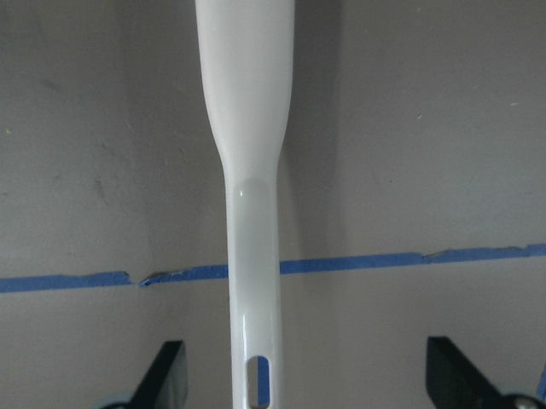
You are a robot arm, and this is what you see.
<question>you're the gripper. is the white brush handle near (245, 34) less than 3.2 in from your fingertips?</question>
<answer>No.</answer>
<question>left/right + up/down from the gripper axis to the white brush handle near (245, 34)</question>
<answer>Left: 0.9 in; up: 4.9 in.</answer>
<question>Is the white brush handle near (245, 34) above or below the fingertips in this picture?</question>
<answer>Above.</answer>
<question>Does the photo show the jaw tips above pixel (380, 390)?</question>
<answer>Yes.</answer>
